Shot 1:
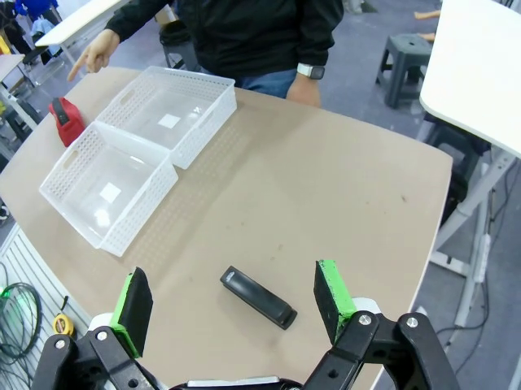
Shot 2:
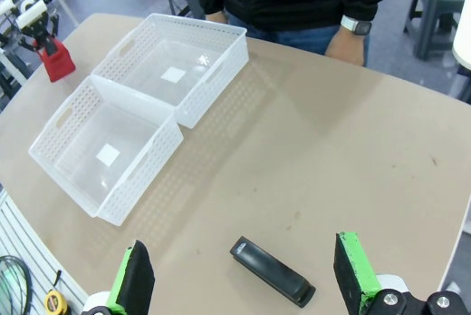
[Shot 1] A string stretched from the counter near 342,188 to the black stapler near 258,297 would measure 0.236 meters.
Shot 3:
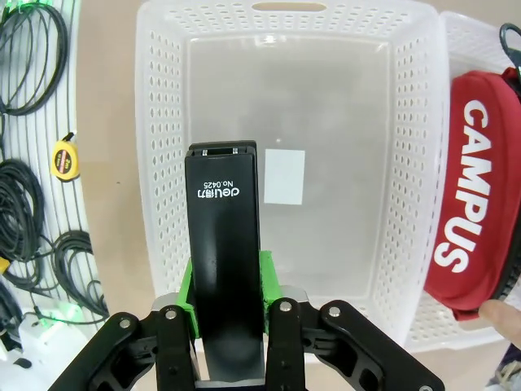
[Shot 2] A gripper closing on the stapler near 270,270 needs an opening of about 0.032 meters.
